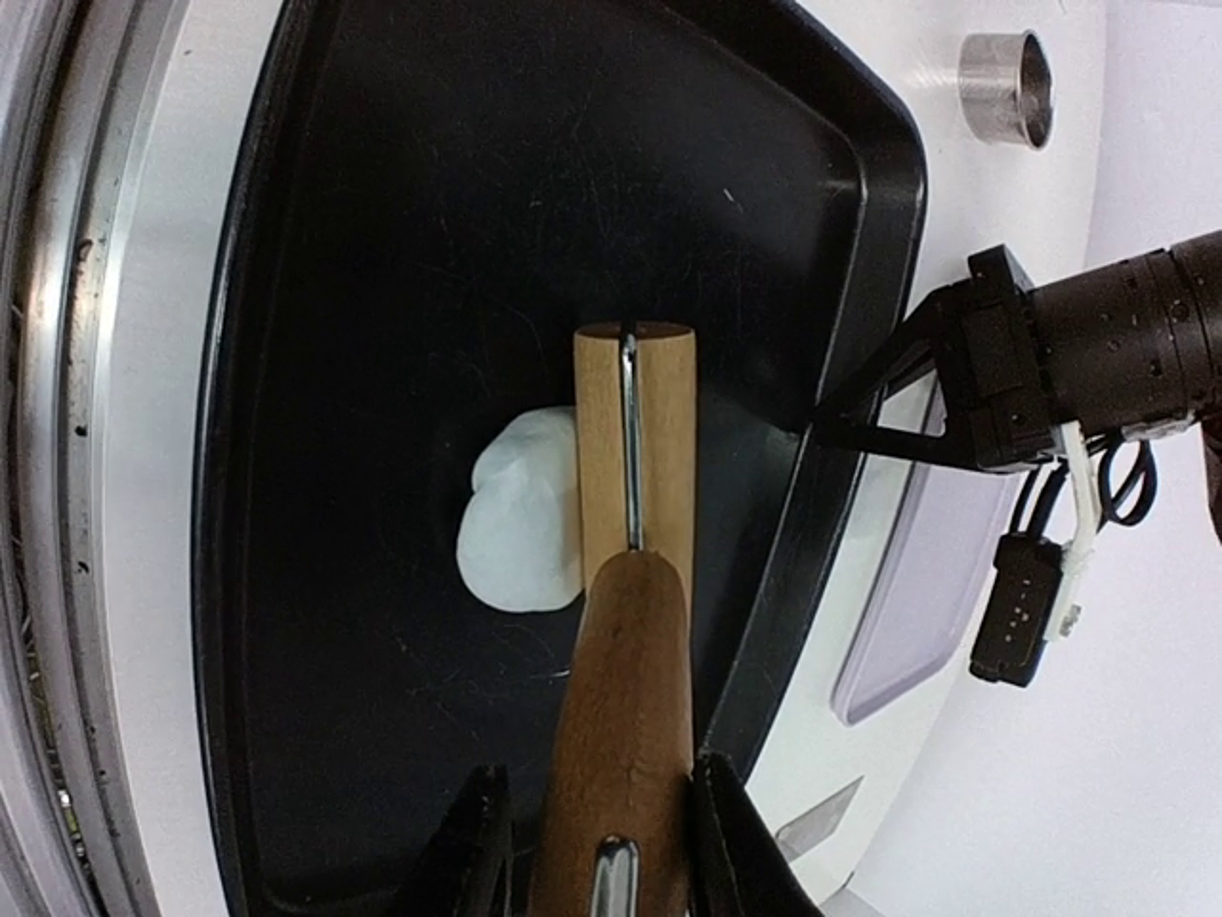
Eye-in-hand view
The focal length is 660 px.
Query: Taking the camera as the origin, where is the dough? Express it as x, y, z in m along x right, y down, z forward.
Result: (-0.021, 0.020, 0.170)
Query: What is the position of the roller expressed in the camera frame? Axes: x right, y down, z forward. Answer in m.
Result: (0.015, -0.005, 0.155)
